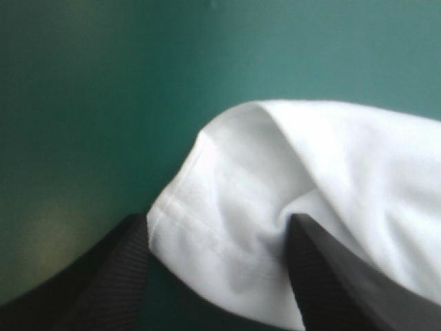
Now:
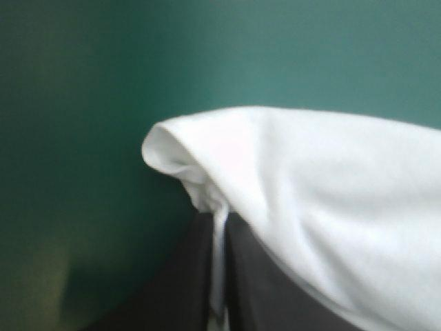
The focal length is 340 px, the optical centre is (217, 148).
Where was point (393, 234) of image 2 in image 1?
out of view
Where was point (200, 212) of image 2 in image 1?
moved
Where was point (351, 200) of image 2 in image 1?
[437, 203]
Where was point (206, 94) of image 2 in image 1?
[309, 84]
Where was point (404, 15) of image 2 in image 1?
out of view
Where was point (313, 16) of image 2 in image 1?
[418, 33]
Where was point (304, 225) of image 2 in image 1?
[390, 218]
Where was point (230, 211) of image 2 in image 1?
[320, 192]
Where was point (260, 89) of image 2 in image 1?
[359, 89]
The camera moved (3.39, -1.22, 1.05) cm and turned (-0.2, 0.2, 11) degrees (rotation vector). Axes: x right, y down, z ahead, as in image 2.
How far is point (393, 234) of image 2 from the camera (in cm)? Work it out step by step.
Same point in image 1: out of view, so can't triangulate
Depth by eye: about 10.2 cm
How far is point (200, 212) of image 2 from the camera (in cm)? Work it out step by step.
Same point in image 1: it moved, so can't triangulate
Depth by eye: about 11.5 cm
